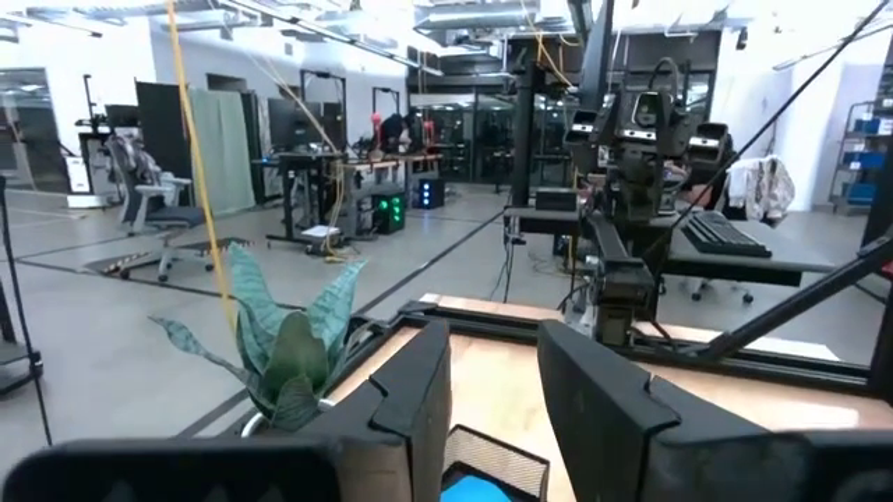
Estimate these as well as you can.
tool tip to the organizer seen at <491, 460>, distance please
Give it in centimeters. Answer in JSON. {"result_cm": 37.8}
